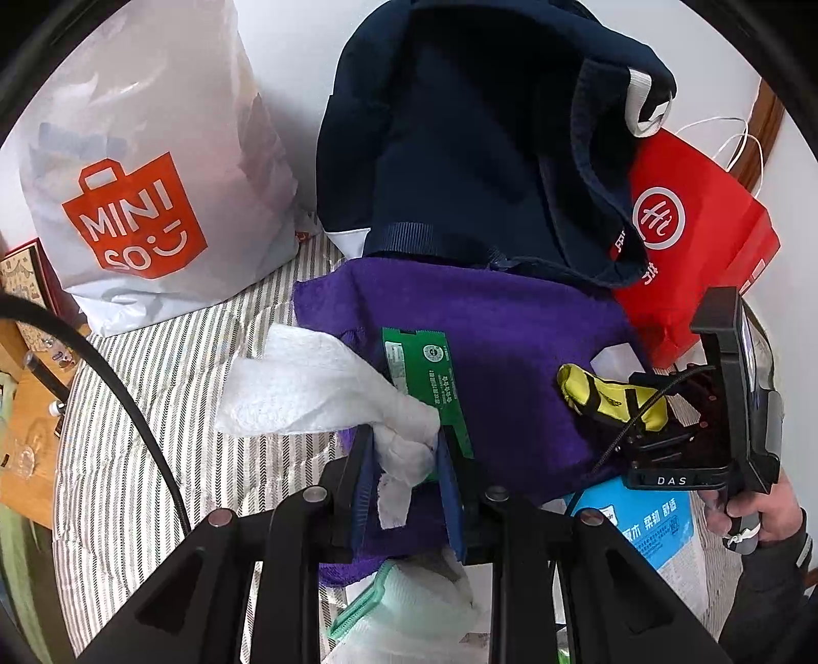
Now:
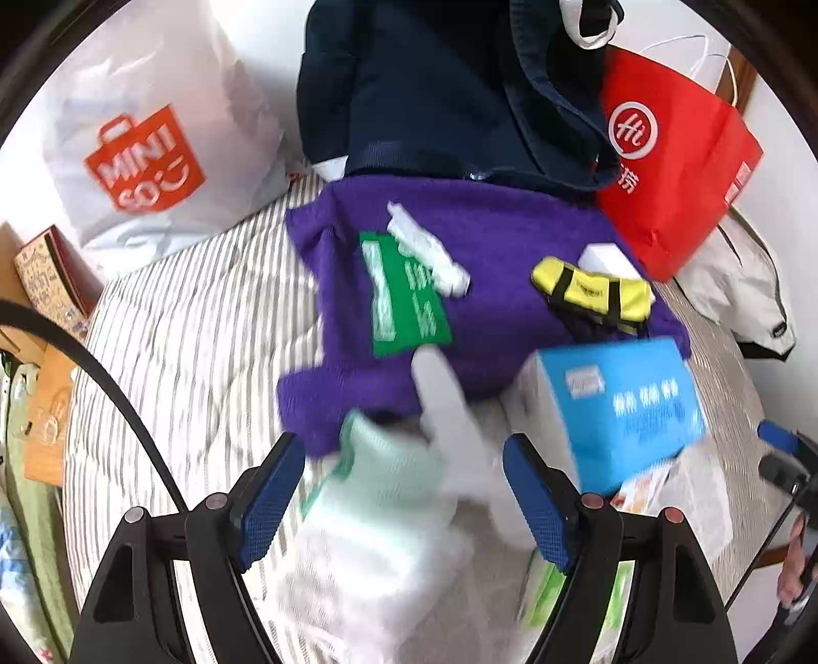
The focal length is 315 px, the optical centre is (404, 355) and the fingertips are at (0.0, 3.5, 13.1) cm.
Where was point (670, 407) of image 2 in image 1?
[667, 524]
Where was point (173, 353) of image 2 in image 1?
[170, 452]
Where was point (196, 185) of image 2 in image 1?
[195, 253]
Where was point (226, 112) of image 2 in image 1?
[237, 166]
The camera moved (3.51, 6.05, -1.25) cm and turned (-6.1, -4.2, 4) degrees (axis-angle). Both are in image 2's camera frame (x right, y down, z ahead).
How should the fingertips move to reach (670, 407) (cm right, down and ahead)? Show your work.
In image 1: (667, 524)
Lens distortion: too large to triangulate
Depth ≈ 15.1 cm
Right of the camera ≈ 17.7 cm
Down from the camera ≈ 3.5 cm
Offset = (right, down, depth) - fingertips = (17.7, 3.5, 15.1) - (0.0, 3.5, 13.1) = (17.7, 0.0, 2.0) cm
Between the fingers? no
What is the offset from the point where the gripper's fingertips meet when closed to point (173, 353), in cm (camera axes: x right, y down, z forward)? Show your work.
In image 1: (170, 452)
Lens distortion: too large to triangulate
Depth ≈ 19.5 cm
Right of the camera ≈ -17.9 cm
Down from the camera ≈ -0.2 cm
Offset = (right, down, depth) - fingertips = (-17.9, -0.2, 19.5) - (0.0, 3.5, 13.1) = (-17.9, -3.7, 6.4) cm
Between the fingers? no
